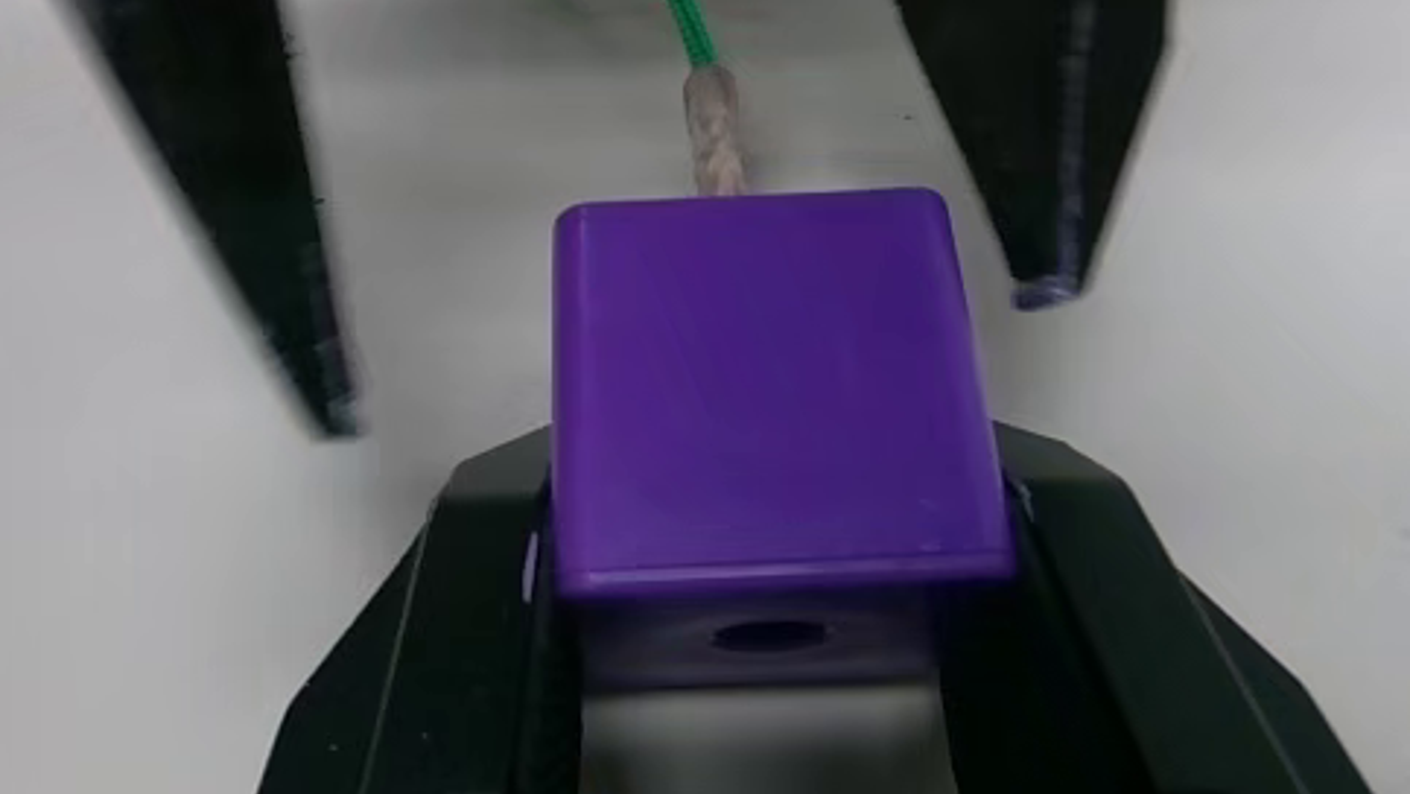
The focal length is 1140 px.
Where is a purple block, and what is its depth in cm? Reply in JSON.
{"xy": [775, 462], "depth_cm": 7.1}
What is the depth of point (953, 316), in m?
0.07
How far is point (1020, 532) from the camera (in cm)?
7.0
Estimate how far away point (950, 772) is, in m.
0.09
